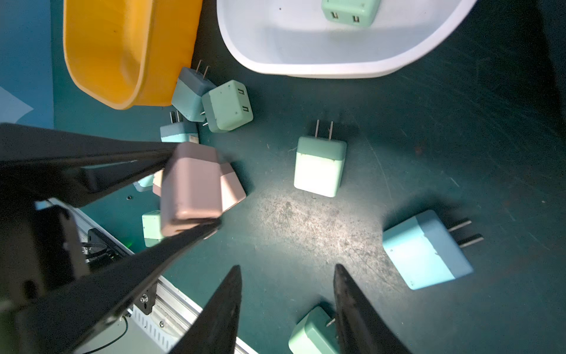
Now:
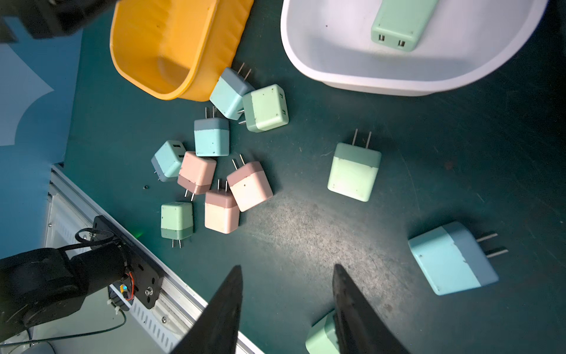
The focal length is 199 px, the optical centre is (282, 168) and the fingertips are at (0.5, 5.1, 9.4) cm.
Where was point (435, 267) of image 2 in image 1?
[406, 262]
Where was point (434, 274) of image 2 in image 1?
[406, 269]
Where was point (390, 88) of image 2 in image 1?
[347, 71]
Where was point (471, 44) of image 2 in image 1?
[427, 7]
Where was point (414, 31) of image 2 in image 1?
[366, 3]
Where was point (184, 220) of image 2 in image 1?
[163, 229]
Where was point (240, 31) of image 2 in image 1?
[195, 26]
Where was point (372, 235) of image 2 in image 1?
[346, 230]
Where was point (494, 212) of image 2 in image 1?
[470, 196]
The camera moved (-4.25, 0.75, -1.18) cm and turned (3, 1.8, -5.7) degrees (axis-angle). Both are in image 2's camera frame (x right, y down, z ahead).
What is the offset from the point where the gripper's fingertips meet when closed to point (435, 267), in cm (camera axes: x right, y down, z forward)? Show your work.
Match in image 1: (406, 262)
Lens distortion: small
Without the rotation = (406, 262) rotated by (-3, -1.8, 5.7) degrees = (390, 285)
Disparity in x = 390 - 435 = -45 px
Pixels from centre = 390 - 282 = 108 px
Depth = (focal length * move right - pixels from centre * move ahead) / disparity = (199 * (-4.25) - 108 * (-1.18)) / (-45) = (-845.75 - (-127.44)) / (-45) = -718.31 / (-45) = 16.0 cm
Right of the camera ≈ 12.3 cm
Down from the camera ≈ 7.5 cm
Offset = (right, down, depth) - fingertips = (12.3, 7.5, 16.0) - (0.5, 5.1, 9.4) = (11.8, 2.4, 6.6) cm
If I closed now, would that point be between the fingertips? no
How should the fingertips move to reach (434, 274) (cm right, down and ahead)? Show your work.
Match in image 1: (406, 269)
Lens distortion: small
Without the rotation = (406, 269) rotated by (-3, -1.8, 5.7) degrees = (390, 292)
Disparity in x = 390 - 434 = -44 px
Pixels from centre = 390 - 282 = 108 px
Depth = (focal length * move right - pixels from centre * move ahead) / disparity = (199 * (-4.25) - 108 * (-1.18)) / (-44) = (-845.75 - (-127.44)) / (-44) = -718.31 / (-44) = 16.3 cm
Right of the camera ≈ 12.5 cm
Down from the camera ≈ 8.1 cm
Offset = (right, down, depth) - fingertips = (12.5, 8.1, 16.3) - (0.5, 5.1, 9.4) = (12.0, 3.0, 6.9) cm
If I closed now, would that point be between the fingertips? no
